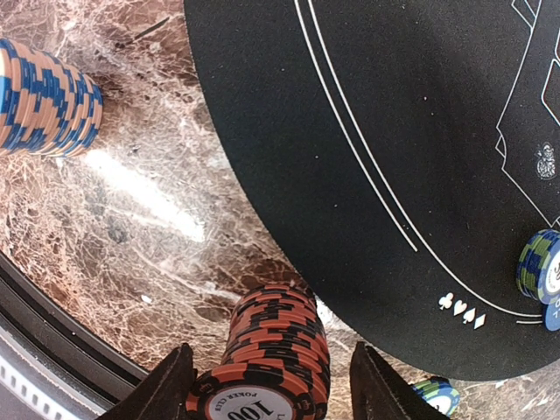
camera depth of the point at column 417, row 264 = 4.8 inches.
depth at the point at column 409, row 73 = 4.2 inches.
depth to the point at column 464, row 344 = 5.2 inches.
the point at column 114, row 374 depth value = 5.4 inches.
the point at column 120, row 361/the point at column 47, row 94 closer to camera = The point at column 47, row 94.
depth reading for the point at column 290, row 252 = 4.7 inches.
